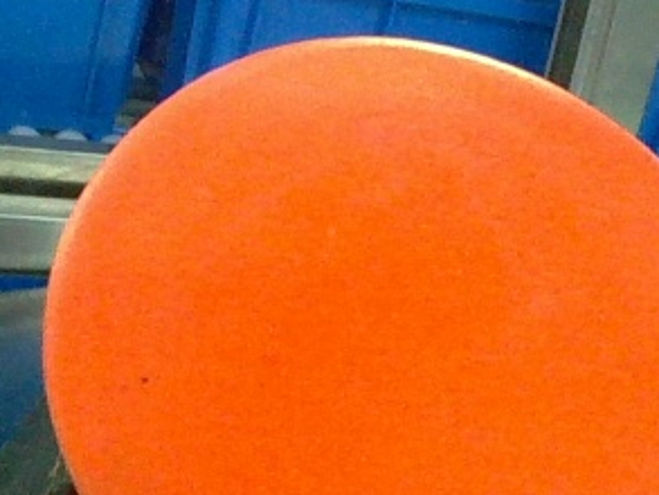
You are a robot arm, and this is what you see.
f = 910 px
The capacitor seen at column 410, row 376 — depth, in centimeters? It's about 6.2cm away.
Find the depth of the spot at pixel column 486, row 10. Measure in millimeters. 685mm.
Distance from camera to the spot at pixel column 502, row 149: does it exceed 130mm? no
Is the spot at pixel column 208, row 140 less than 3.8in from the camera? yes
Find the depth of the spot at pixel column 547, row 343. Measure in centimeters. About 6.4cm from the camera.
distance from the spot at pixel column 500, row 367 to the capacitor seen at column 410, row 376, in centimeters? approx 0.6cm
